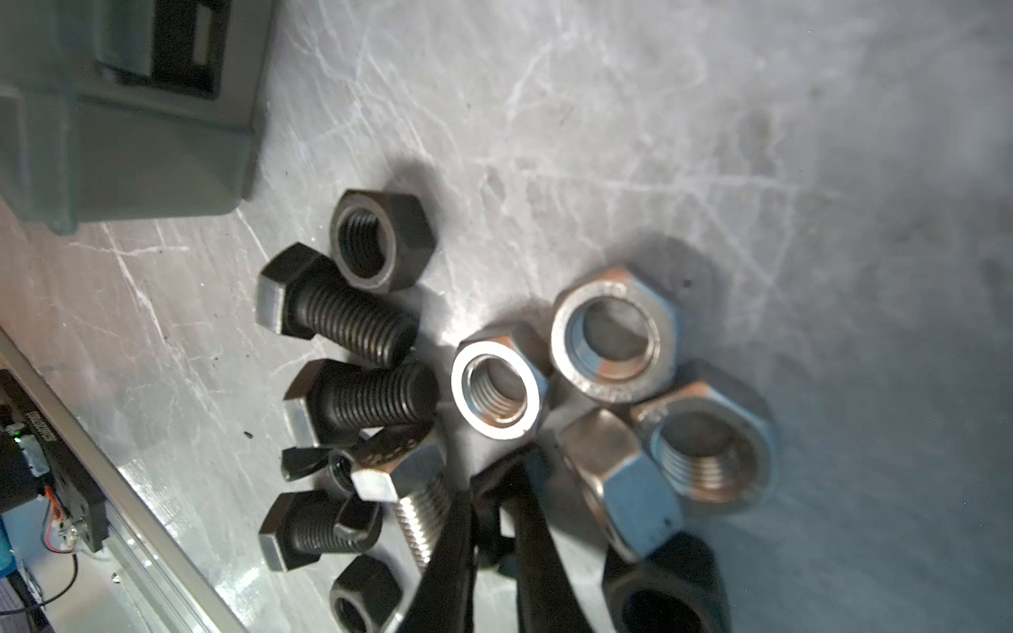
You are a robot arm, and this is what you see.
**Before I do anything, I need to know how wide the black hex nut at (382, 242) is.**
For the black hex nut at (382, 242), the width is 2.7 cm.

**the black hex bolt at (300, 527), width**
The true width of the black hex bolt at (300, 527) is 2.4 cm.

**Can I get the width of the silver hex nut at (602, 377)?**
From the image, the width of the silver hex nut at (602, 377) is estimated at 2.3 cm.

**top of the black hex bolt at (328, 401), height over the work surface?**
Measured up from the work surface, the highest point of the black hex bolt at (328, 401) is at 2.4 cm.

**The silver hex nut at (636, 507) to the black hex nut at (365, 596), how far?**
In the real scene, the silver hex nut at (636, 507) and the black hex nut at (365, 596) are separated by 11.4 cm, point to point.

